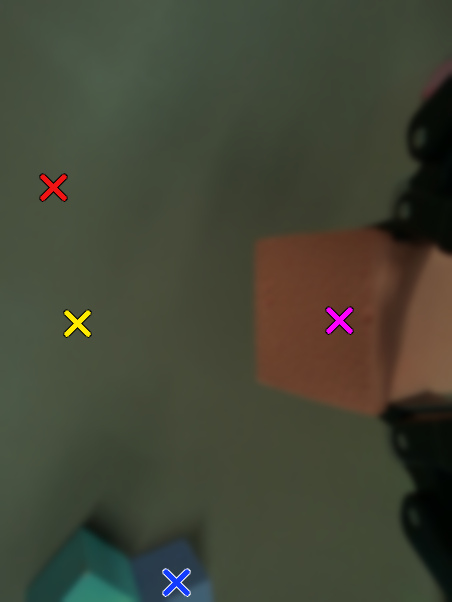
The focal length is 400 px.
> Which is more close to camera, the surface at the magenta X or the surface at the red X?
the surface at the magenta X
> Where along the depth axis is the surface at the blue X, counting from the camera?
about 34.5 cm
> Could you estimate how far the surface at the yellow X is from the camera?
about 34.6 cm
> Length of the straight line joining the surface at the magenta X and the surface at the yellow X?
about 27.4 cm
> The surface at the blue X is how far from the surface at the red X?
about 35.5 cm
